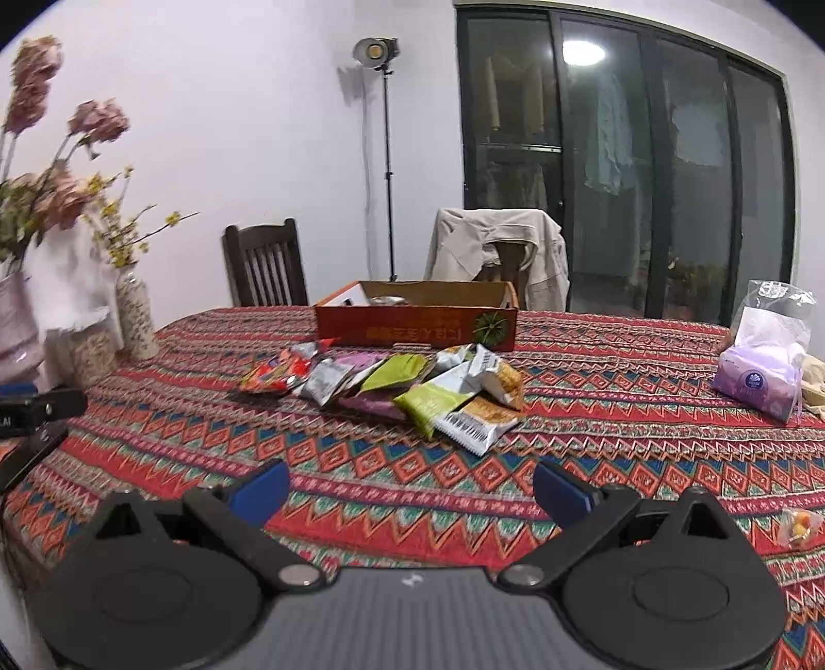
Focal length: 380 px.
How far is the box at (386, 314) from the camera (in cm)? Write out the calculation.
Physical size ≈ 32.4 cm
Edges: (315, 314), (516, 316)
Size in the image = √((516 − 315)² + (316 − 314)²) = 201 px
Depth = focal length × physical size / size in the image = 380 × 32.4 / 201 = 61.3 cm
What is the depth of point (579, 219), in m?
1.928
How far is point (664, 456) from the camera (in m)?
0.314
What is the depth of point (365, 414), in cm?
42.5
